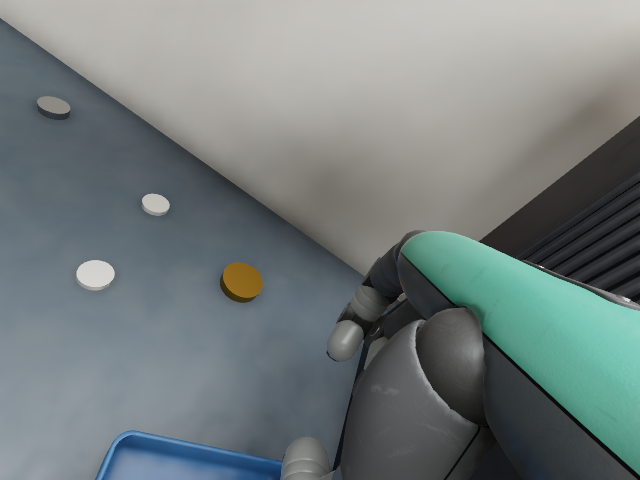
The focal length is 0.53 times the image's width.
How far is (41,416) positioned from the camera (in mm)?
217

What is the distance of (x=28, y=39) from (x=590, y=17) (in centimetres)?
58.8

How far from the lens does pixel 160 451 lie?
230 mm

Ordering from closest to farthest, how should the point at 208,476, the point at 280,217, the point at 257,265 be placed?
the point at 208,476
the point at 257,265
the point at 280,217

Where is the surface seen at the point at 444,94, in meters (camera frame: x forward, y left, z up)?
(0.328, -0.117, 0.137)

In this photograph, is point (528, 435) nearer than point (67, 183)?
Yes

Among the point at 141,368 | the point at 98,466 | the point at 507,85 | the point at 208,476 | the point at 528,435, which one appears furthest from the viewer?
the point at 507,85

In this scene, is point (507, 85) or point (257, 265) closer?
point (507, 85)

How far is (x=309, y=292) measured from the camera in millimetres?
402

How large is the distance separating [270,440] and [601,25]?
0.416 meters

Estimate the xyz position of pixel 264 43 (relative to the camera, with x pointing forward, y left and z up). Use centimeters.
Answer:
(35.0, 5.6, 19.7)

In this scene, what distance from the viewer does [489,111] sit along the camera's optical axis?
12.79 inches

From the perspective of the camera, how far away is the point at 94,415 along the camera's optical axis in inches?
9.08

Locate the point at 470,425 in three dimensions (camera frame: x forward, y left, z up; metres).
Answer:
(0.084, -0.036, -0.045)

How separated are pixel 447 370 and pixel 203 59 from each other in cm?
40.2

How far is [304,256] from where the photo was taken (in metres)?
0.436

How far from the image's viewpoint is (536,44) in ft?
0.947

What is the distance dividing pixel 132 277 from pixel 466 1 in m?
0.364

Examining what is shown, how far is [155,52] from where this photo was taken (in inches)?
15.32

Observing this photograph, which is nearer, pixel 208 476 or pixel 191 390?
pixel 208 476

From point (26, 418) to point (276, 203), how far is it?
1.022ft

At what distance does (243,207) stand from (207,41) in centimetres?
18.3

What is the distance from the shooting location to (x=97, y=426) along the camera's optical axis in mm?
228
